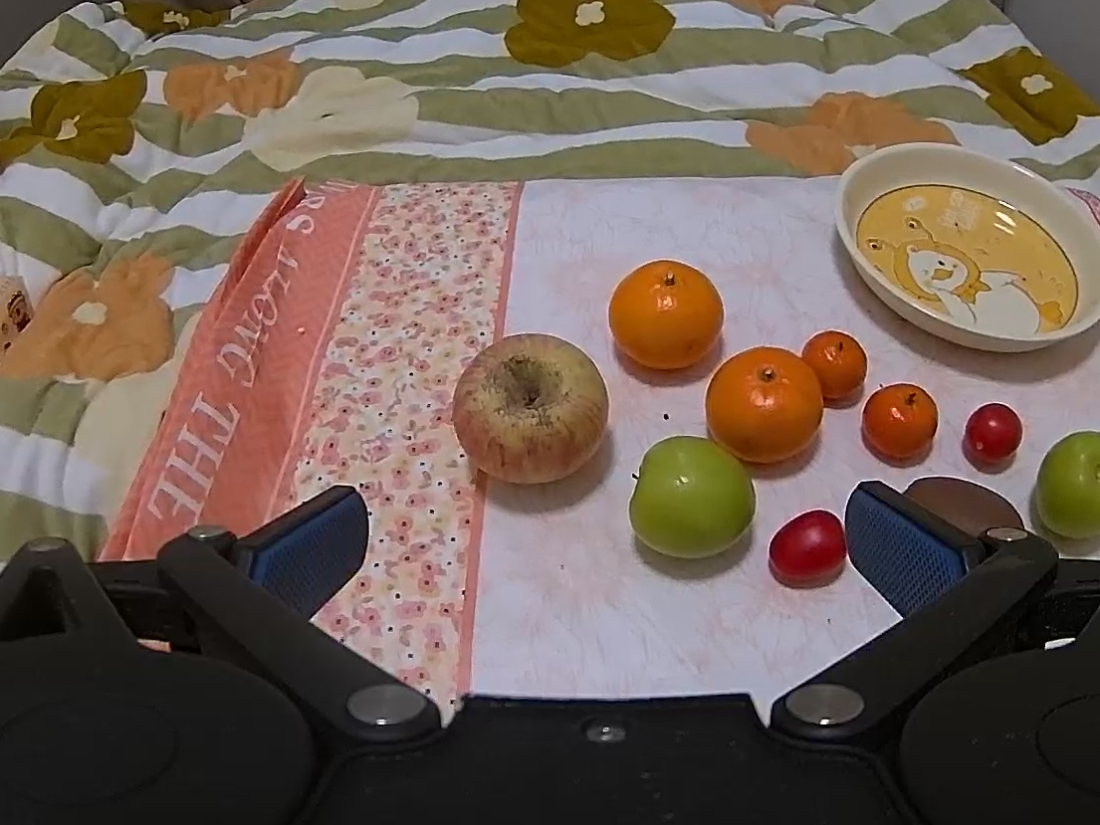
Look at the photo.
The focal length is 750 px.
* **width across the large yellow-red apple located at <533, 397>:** 71 millimetres.
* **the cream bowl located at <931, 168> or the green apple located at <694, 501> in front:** The green apple.
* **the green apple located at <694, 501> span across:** 54 millimetres.
